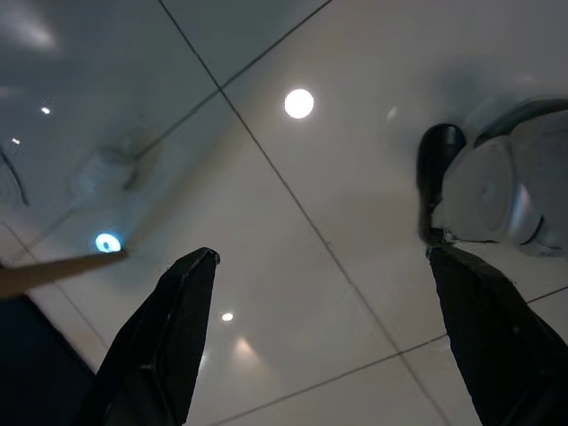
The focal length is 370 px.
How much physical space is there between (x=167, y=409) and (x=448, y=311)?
0.239 ft

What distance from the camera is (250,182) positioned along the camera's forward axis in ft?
1.96

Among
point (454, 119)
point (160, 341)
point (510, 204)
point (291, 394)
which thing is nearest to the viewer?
point (160, 341)

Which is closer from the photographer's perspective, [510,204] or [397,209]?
[510,204]

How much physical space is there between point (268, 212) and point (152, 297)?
20.74 inches

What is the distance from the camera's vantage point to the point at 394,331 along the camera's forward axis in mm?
637

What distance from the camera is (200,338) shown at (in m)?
0.09

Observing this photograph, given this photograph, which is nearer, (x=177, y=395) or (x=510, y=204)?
(x=177, y=395)

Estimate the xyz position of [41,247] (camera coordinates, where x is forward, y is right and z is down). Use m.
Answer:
(0.709, -0.471, 0.067)

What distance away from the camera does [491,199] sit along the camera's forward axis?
0.24 m

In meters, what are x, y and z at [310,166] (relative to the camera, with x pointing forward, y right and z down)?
(0.576, 0.042, -0.073)

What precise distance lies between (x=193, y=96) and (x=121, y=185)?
8.27 inches

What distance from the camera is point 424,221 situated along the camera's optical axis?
1.866 ft

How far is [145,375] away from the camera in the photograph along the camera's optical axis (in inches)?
2.61

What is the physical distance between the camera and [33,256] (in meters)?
0.72

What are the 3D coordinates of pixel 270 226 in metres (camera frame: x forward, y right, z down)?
(0.615, -0.023, 0.023)

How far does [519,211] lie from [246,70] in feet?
1.46

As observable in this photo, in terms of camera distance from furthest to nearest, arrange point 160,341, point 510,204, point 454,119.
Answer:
point 454,119, point 510,204, point 160,341

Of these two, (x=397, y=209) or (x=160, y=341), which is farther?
(x=397, y=209)

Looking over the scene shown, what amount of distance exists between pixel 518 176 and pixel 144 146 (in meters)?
0.55

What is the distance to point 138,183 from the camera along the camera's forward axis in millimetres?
636

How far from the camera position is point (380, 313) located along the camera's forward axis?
63.2cm
